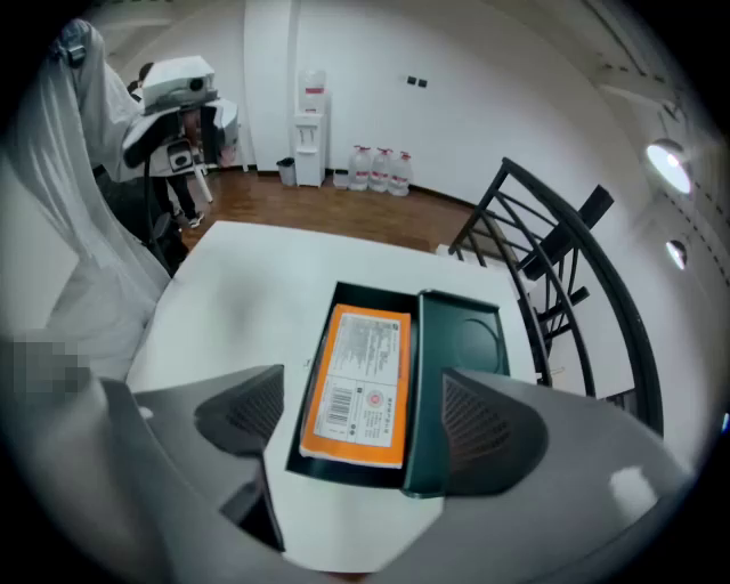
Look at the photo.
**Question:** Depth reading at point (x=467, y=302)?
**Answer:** Approximately 200 millimeters.

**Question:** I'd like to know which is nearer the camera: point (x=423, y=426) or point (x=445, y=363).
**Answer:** Point (x=423, y=426), it seems.

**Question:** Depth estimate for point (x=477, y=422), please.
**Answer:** Maybe 46 millimeters.

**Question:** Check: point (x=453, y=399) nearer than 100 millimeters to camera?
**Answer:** Yes

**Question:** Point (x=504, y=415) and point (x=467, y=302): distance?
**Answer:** 189 millimeters or so.

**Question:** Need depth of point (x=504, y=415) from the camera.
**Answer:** It's 34 millimeters away.

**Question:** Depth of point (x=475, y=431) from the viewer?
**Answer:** About 47 millimeters.

